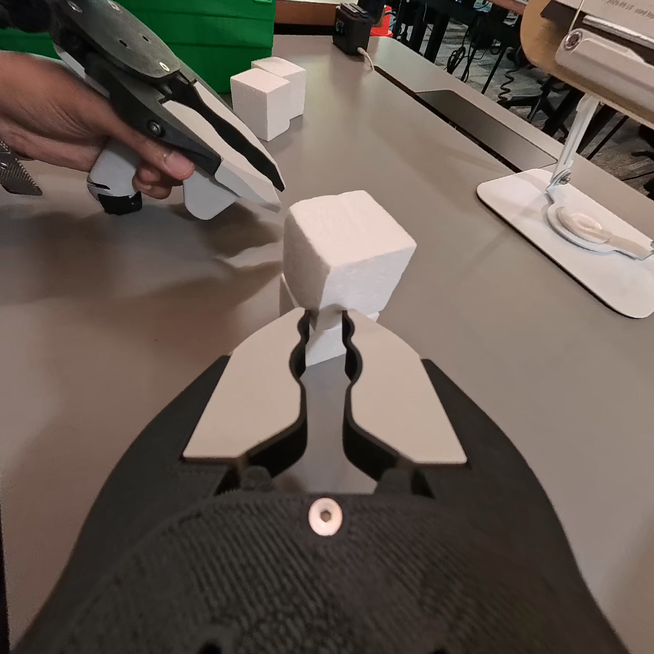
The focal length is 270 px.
Judging by eye, the spot at pixel (364, 110) is 427 mm from the camera.
Checking the spot at pixel (32, 225) against the spot at pixel (624, 137), the farther from the camera turns out to be the spot at pixel (624, 137).
Looking through the camera, the spot at pixel (410, 27) is about 2295 mm away.
The direct distance between the spot at pixel (645, 211) and the spot at pixel (620, 26) works out to 299 mm.
